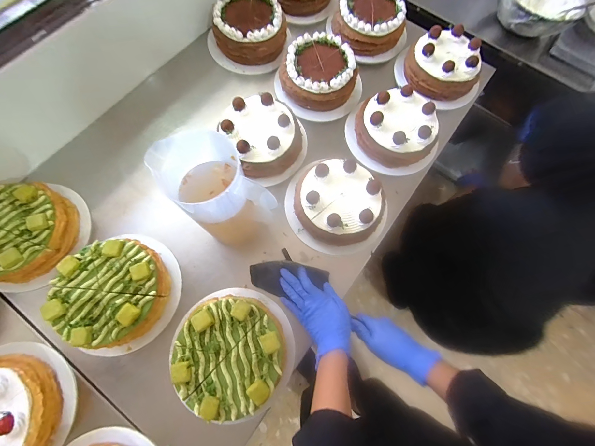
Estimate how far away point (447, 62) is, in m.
0.59
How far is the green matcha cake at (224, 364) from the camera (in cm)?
43.4
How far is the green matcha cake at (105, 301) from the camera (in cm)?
45.1
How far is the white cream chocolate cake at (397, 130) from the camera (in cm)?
56.8
